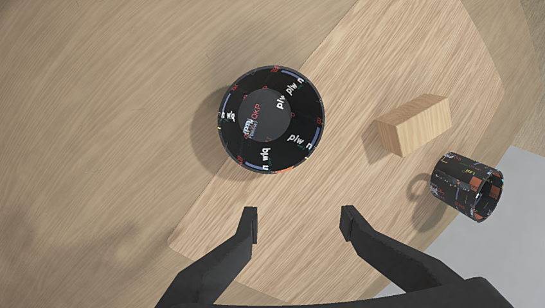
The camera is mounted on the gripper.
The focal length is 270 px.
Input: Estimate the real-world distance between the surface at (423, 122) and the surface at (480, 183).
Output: about 122 millimetres
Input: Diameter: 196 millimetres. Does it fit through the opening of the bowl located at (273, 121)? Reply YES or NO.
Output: NO
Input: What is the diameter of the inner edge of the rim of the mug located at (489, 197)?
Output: about 73 millimetres
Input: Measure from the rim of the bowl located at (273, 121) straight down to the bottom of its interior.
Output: about 38 millimetres
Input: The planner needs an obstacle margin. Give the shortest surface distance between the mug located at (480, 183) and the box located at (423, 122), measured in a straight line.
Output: about 56 millimetres
